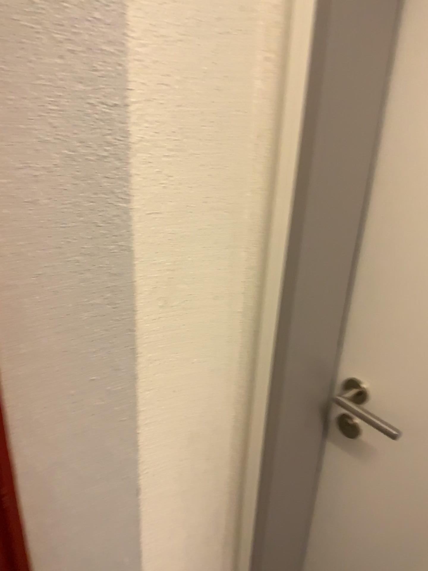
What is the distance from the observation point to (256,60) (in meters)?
0.72

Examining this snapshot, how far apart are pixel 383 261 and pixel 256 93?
0.35 metres

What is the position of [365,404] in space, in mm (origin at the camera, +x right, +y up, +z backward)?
(292, -238, -909)

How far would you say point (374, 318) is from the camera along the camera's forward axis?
2.82 feet

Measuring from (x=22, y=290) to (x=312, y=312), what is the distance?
482 millimetres

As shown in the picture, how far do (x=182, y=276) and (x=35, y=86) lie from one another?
0.31 meters

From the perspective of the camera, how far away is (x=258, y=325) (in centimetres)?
91

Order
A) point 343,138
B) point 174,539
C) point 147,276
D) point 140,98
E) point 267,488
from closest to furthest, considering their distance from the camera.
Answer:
point 140,98, point 147,276, point 343,138, point 174,539, point 267,488

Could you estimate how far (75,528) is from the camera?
0.89m

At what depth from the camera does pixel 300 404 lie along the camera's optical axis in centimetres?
93

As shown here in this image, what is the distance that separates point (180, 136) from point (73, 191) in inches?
6.2

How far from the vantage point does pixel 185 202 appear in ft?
2.23

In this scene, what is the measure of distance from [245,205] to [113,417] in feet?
1.31

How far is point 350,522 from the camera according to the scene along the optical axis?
1.02 m

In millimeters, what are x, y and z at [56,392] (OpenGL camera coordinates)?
(-252, -181, -761)

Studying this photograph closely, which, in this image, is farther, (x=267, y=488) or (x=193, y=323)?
(x=267, y=488)

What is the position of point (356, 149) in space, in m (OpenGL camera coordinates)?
(0.23, 0.21, -0.76)

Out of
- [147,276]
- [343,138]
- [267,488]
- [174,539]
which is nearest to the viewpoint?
[147,276]

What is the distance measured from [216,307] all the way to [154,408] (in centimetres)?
21

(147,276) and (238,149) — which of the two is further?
(238,149)

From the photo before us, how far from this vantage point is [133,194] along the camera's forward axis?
1.86ft

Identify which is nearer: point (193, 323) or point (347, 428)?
point (193, 323)

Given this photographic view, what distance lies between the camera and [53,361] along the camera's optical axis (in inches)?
28.7
